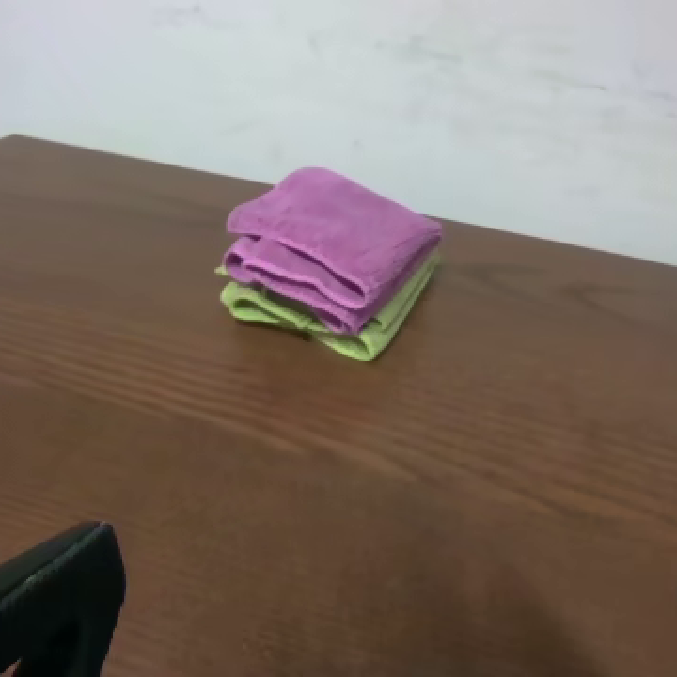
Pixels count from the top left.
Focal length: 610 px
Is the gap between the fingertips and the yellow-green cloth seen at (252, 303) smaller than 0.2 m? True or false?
false
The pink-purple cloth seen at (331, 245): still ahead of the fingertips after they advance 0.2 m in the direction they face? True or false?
true
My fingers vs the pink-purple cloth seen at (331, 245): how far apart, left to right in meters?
0.042 left
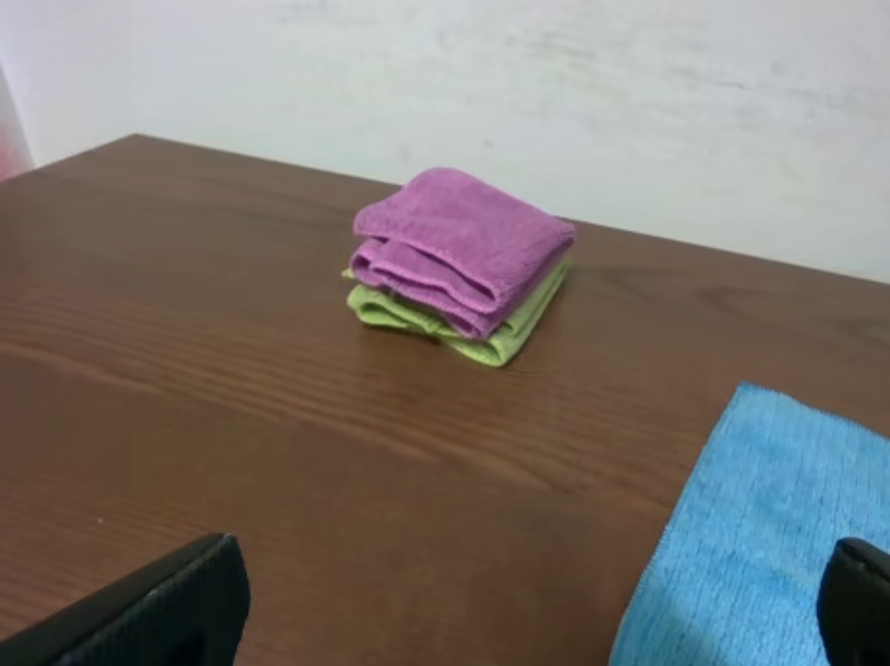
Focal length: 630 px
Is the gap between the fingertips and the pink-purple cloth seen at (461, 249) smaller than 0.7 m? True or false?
true
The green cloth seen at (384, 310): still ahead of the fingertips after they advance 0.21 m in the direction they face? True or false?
true
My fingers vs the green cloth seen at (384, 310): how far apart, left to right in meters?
0.096 left
